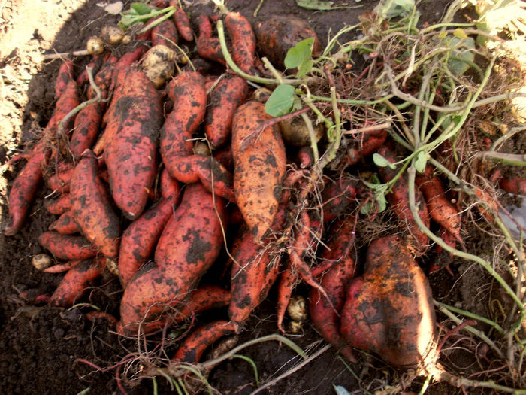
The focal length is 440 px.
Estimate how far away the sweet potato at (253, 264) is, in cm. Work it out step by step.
Edges: (280, 205), (252, 312)
Actual size ~ 14.0 cm
Size in the image = sqrt((280 - 252)**2 + (312 - 205)**2) = 111 px
Distance = focal length * actual size / size in the image = 440 * 14.0 / 111 = 55.5 cm
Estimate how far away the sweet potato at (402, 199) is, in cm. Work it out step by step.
Edges: (380, 147), (429, 244)
Actual size ~ 14.2 cm
Size in the image = sqrt((429 - 380)**2 + (244 - 147)**2) = 109 px
Distance = focal length * actual size / size in the image = 440 * 14.2 / 109 = 57.3 cm
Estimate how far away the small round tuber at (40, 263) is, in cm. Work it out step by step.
Edges: (31, 262), (51, 262)
Actual size ~ 3.1 cm
Size in the image = 51 - 31 = 20 px
Distance = focal length * actual size / size in the image = 440 * 3.1 / 20 = 68.2 cm
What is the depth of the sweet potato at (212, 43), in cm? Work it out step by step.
Edges: (204, 14), (219, 63)
Actual size ~ 8.2 cm
Size in the image = sqrt((219 - 204)**2 + (63 - 14)**2) = 51 px
Distance = focal length * actual size / size in the image = 440 * 8.2 / 51 = 70.7 cm
